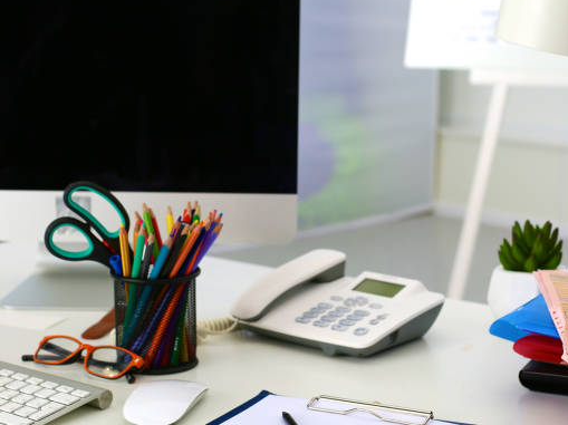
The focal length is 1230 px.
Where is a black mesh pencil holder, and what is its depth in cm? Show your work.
Location: (157, 320)
Edges: (138, 278), (177, 372)
Apparent size = √((177 - 138)² + (372 - 278)²) = 102 px
True size ≈ 10.5 cm
Distance from the camera = focal length × true size / apparent size = 1230 × 10.5 / 102 = 126.6 cm
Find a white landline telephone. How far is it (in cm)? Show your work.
Location: (337, 306)
Edges: (239, 299), (437, 312)
Apparent size = √((437 - 239)² + (312 - 299)²) = 198 px
True size ≈ 22.6 cm
Distance from the camera = focal length × true size / apparent size = 1230 × 22.6 / 198 = 140.4 cm
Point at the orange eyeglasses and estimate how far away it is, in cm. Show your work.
Location: (92, 359)
Edges: (21, 357), (143, 366)
Apparent size = √((143 - 21)² + (366 - 357)²) = 122 px
True size ≈ 12.8 cm
Distance from the camera = focal length × true size / apparent size = 1230 × 12.8 / 122 = 129.0 cm
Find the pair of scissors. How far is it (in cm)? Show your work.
Location: (87, 227)
Edges: (80, 260), (96, 184)
Apparent size = √((96 - 80)² + (260 - 184)²) = 78 px
True size ≈ 8.0 cm
Distance from the camera = focal length × true size / apparent size = 1230 × 8.0 / 78 = 126.2 cm
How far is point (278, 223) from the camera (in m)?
1.499
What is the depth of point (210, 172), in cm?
149.1
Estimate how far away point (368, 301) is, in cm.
141.6
